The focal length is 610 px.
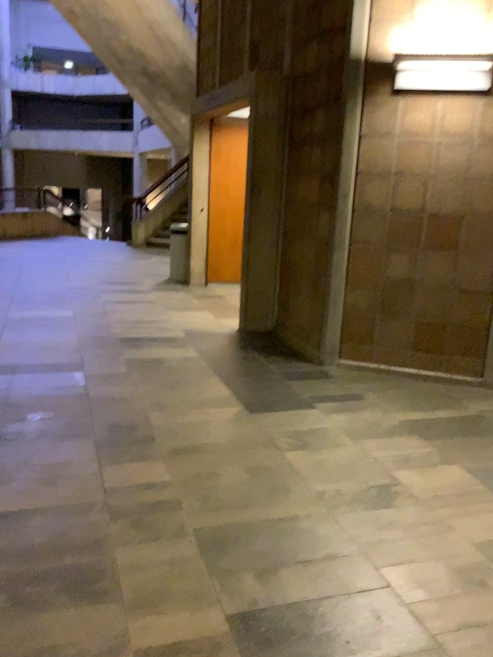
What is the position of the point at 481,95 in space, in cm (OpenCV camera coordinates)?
(156, -155, 405)

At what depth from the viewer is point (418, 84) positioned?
4115 millimetres

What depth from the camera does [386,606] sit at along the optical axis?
2054 millimetres

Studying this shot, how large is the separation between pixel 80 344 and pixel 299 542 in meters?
3.08

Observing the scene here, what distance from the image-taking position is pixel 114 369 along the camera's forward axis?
439 cm

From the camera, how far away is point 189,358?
4769 mm

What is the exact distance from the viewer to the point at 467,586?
218 centimetres

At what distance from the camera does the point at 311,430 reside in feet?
11.5

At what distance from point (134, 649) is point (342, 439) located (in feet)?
6.05

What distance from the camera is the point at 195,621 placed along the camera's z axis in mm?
1945

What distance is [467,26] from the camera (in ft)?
13.1

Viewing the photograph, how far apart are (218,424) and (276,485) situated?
749 mm

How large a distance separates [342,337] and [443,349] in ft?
2.43

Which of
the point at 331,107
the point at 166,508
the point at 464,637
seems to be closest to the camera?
the point at 464,637

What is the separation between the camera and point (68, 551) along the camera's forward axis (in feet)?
7.45

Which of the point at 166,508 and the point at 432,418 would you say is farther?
the point at 432,418

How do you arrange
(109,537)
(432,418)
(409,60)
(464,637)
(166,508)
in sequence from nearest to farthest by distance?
(464,637), (109,537), (166,508), (432,418), (409,60)

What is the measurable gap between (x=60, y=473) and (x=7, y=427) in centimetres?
66

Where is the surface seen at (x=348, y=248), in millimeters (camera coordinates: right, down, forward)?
(753, -588, 4509)

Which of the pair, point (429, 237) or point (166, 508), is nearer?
point (166, 508)

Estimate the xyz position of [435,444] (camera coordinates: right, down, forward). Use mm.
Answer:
(1050, 647, 3412)

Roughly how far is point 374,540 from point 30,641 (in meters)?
1.30
